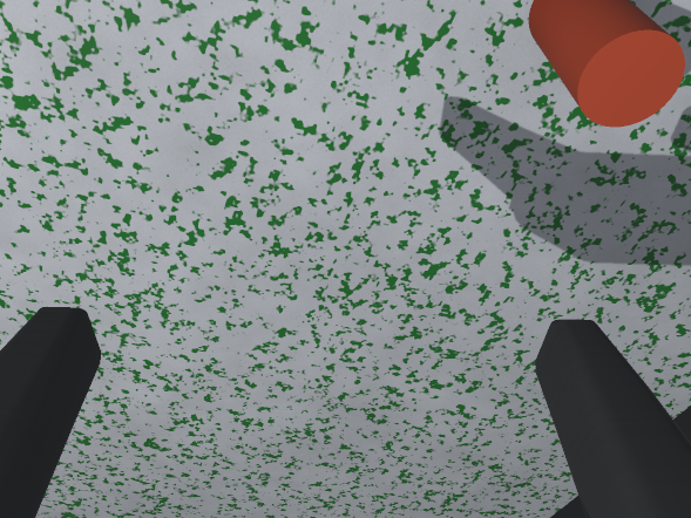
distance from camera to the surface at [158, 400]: 39.7 centimetres
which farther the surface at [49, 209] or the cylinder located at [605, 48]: the surface at [49, 209]
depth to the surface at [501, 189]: 28.1 centimetres
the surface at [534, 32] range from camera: 22.1 centimetres
